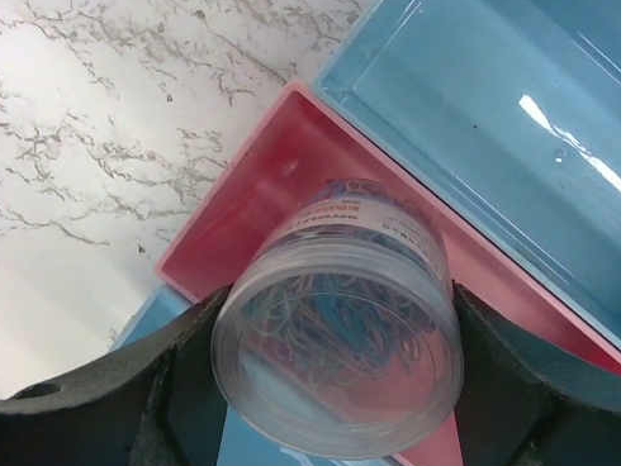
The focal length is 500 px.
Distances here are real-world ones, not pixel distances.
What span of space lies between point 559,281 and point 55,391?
0.616ft

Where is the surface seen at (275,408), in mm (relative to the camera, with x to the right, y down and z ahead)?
(-9, 44, 126)

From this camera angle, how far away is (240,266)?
19.2cm

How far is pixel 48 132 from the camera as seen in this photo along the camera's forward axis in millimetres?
231

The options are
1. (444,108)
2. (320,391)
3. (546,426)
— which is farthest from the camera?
(444,108)

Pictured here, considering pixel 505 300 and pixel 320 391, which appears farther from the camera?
pixel 505 300

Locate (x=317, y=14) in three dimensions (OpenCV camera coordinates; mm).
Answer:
(3, -86, 195)

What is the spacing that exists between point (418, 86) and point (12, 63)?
0.177 metres

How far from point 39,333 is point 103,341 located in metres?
0.035

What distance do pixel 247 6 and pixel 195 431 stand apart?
0.162 meters

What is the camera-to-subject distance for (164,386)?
0.089 meters

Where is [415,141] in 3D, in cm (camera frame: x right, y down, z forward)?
(4.3, -3.7, 20.0)

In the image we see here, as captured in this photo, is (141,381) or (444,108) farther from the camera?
(444,108)

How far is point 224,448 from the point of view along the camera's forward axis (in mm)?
213

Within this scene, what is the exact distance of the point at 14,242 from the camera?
0.251 m

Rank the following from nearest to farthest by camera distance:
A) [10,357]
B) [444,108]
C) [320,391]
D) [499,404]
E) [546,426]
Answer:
[546,426]
[499,404]
[320,391]
[444,108]
[10,357]

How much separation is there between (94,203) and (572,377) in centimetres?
21.7

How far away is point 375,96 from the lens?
0.196m

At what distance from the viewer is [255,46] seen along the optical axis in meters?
0.203

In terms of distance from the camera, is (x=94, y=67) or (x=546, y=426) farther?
(x=94, y=67)

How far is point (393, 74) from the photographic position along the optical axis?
19.3 centimetres

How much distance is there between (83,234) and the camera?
9.55 inches

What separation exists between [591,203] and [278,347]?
0.145 m
